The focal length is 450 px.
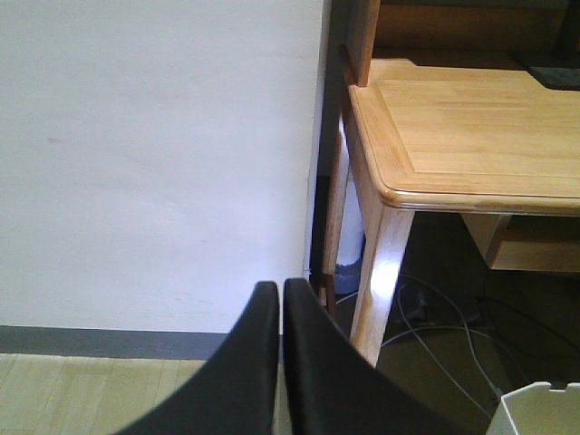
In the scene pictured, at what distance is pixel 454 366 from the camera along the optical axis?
46.92 inches

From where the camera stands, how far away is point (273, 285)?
0.382ft

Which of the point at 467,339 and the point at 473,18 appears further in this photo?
the point at 467,339

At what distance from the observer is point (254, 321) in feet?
0.308

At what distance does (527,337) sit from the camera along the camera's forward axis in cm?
127.2

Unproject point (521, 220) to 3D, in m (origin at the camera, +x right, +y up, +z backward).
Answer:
(0.289, -0.027, -0.542)

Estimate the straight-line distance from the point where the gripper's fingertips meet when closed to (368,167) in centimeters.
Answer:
45.3

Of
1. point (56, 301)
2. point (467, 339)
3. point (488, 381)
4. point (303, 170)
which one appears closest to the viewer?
point (303, 170)

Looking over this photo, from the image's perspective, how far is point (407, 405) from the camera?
65mm

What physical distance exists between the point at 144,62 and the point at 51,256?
0.505 metres

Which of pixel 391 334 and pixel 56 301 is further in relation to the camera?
pixel 391 334

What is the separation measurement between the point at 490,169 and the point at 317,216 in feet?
2.358

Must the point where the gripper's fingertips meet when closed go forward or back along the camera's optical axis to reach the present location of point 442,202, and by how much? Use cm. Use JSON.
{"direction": "forward", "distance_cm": 36.6}

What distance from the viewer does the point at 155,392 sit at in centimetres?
106.7

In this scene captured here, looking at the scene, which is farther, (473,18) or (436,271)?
(436,271)

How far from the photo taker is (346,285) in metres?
1.318

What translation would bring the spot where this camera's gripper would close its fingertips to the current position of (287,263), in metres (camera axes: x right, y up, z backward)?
(0.016, -0.108, -0.836)

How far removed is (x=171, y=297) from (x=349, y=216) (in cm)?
49.6

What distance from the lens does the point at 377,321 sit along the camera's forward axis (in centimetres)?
64.7

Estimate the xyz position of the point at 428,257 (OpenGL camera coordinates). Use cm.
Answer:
(49.9, -20.1, -152.1)

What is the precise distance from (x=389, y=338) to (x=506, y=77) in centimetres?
76.1

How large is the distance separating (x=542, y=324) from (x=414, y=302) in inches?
14.26

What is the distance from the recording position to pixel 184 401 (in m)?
0.067

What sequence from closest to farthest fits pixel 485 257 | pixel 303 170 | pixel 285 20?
pixel 485 257 → pixel 285 20 → pixel 303 170

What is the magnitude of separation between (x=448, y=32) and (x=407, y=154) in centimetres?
46.2

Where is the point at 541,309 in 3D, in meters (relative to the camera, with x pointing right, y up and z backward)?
(0.780, -0.332, -1.355)

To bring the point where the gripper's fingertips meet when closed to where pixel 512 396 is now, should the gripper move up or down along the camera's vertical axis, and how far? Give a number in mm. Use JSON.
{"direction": "down", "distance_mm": 233}
